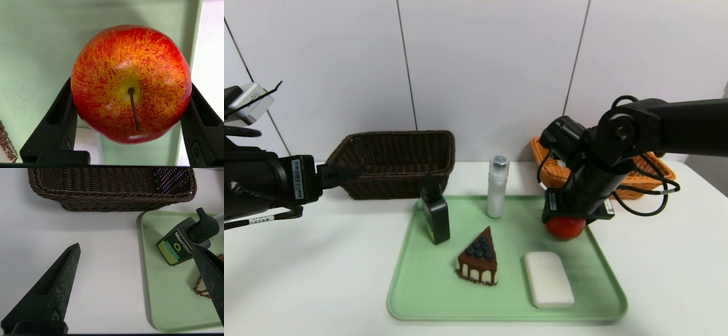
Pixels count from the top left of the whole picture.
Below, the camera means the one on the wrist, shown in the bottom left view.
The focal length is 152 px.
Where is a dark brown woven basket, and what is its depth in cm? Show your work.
Position in the image: (105, 193)
Edge pixels: (32, 190), (196, 190)
Span in pixels = 196 - 32 = 164 px
Physical span ≈ 28.6 cm
Depth = focal length × physical span / span in pixels = 152 × 28.6 / 164 = 26.5 cm
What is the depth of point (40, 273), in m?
0.28
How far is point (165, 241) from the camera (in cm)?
30.5
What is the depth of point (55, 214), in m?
0.33
